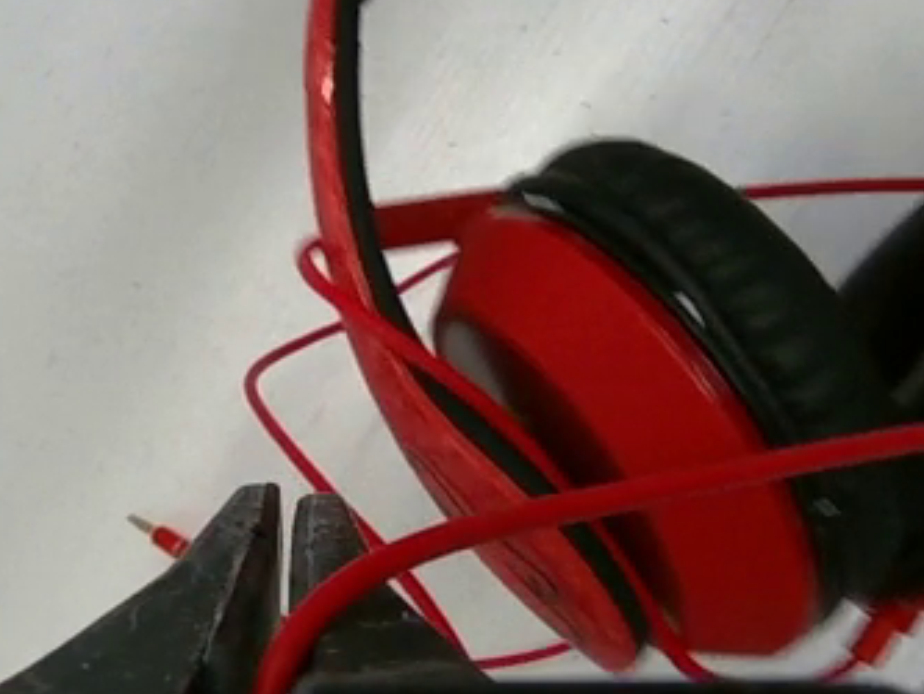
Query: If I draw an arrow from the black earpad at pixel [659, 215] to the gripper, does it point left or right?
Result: left
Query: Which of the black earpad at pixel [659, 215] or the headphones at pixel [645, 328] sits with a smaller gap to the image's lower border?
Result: the headphones
